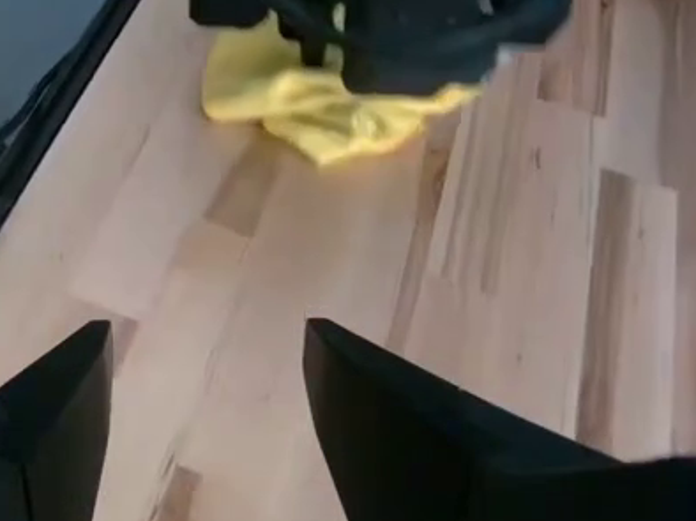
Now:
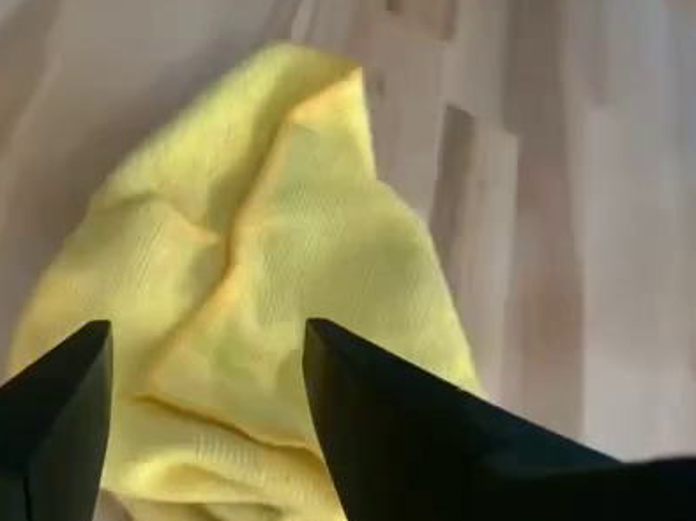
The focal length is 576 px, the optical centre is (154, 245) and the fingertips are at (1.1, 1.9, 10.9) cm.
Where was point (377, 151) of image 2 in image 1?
[536, 212]
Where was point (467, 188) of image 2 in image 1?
[626, 240]
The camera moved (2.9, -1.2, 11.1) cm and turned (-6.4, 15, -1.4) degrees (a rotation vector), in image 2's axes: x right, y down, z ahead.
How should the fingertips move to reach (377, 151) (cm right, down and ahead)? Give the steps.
Same point in image 1: (536, 212)
Lens distortion: small, but the point shifts too little to triangulate reliably
Depth by eye ~ 26.1 cm
Right of the camera = (x - centre x) * depth / focal length = (377 - 154) * 26.1 / 576 = 10.1 cm
Down from the camera = (y - centre y) * depth / focal length = (151 - 245) * 26.1 / 576 = -4.3 cm
From the fingertips = (right, down, depth) - fingertips = (10.1, -4.3, 26.1) - (1.1, 1.9, 10.9) = (9.0, -6.2, 15.2) cm
Is that point where the fingertips would close? no
